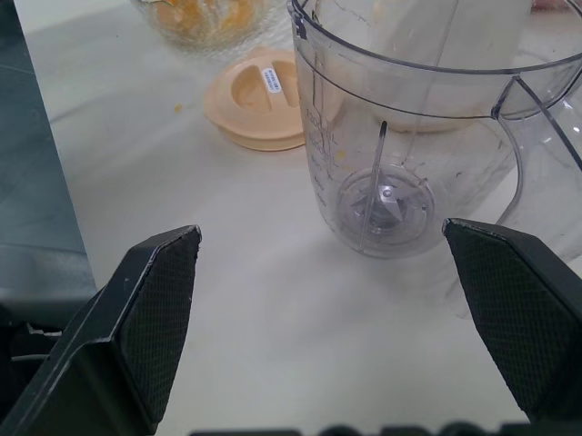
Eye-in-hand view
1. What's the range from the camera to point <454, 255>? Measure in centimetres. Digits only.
9.9
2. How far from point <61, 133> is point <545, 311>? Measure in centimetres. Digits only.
42.6
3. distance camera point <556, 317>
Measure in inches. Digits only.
2.4
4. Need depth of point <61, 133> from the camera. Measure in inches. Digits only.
14.4
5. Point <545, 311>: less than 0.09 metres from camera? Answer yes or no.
Yes
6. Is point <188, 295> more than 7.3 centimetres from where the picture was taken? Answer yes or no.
Yes
